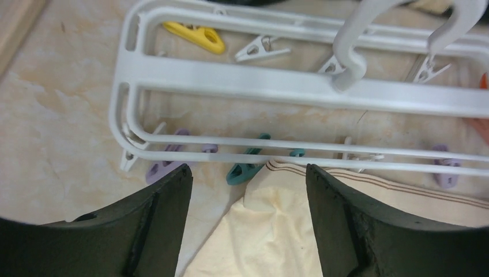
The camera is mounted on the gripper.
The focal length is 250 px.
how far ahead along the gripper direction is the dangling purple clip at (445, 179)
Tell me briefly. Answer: Roughly 60 millimeters.
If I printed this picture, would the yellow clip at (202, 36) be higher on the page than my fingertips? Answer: Yes.
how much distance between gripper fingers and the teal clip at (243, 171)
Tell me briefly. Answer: The gap is 72 millimeters.
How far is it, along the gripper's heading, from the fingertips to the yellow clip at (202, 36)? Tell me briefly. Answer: The yellow clip at (202, 36) is 132 millimeters ahead.
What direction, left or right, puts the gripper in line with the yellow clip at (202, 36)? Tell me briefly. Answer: Left, no doubt.
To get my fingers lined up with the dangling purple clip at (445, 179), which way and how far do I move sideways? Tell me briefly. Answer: Estimate: 217 millimeters right.
